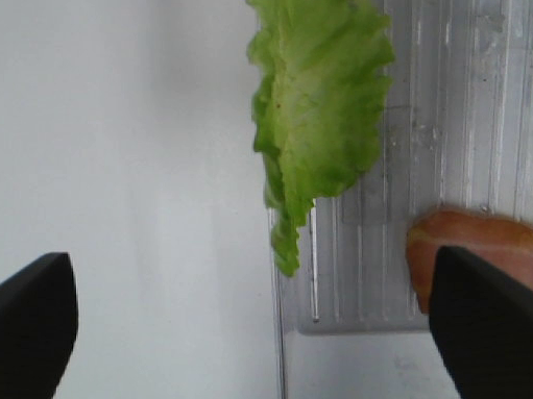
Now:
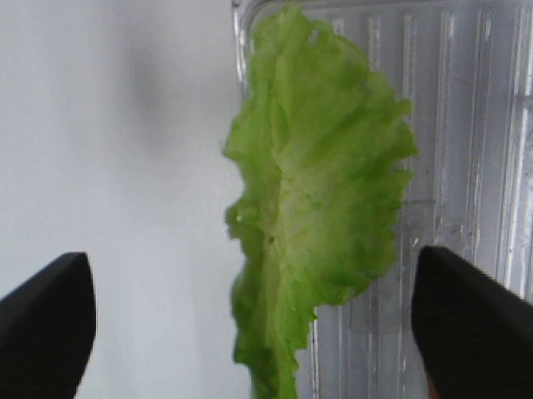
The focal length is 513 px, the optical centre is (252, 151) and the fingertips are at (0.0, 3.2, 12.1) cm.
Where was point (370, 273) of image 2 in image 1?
[358, 168]
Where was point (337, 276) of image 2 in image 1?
[330, 171]
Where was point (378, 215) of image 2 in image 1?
[364, 115]
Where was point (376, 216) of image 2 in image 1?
[362, 116]
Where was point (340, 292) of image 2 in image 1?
[333, 185]
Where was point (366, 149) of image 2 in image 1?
[354, 58]
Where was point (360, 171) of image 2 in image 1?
[349, 76]
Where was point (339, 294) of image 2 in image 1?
[332, 187]
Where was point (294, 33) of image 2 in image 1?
out of view
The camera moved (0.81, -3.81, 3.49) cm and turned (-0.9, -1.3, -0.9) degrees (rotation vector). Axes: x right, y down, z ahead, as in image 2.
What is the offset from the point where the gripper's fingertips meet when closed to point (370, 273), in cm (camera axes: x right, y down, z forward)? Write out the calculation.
Same point in image 1: (358, 168)
Lens distortion: small
Without the rotation = (358, 168) rotated by (0.9, 1.3, 0.9) degrees = (370, 162)
Disparity in y = 162 - 273 = -111 px
Pixels from centre = 162 - 151 = 11 px
Depth = (focal length * move down - pixels from centre * move ahead) / disparity = (513 * (-3.81) - 11 * 3.49) / (-111) = (-1954.53 - 38.39) / (-111) = -1992.92 / (-111) = 18.0 cm
Right of the camera = (x - centre x) * depth / focal length = (370 - 252) * 18.0 / 513 = 4.1 cm
Down from the camera = (y - centre y) * depth / focal length = (273 - 151) * 18.0 / 513 = 4.3 cm
Offset = (right, down, depth) - fingertips = (4.1, 4.3, 18.0) - (0.0, 3.2, 12.1) = (4.1, 1.1, 5.9) cm
Between the fingers? no
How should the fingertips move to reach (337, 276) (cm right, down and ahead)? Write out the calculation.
Same point in image 1: (330, 171)
Lens distortion: small
Without the rotation = (330, 171) rotated by (0.9, 1.3, 0.9) degrees = (342, 164)
Disparity in y = 164 - 276 = -112 px
Pixels from centre = 164 - 151 = 13 px
Depth = (focal length * move down - pixels from centre * move ahead) / disparity = (513 * (-3.81) - 13 * 3.49) / (-112) = (-1954.53 - 45.37) / (-112) = -1999.9 / (-112) = 17.9 cm
Right of the camera = (x - centre x) * depth / focal length = (337 - 252) * 17.9 / 513 = 3.0 cm
Down from the camera = (y - centre y) * depth / focal length = (276 - 151) * 17.9 / 513 = 4.4 cm
Offset = (right, down, depth) - fingertips = (3.0, 4.4, 17.9) - (0.0, 3.2, 12.1) = (3.0, 1.2, 5.8) cm
Between the fingers? no
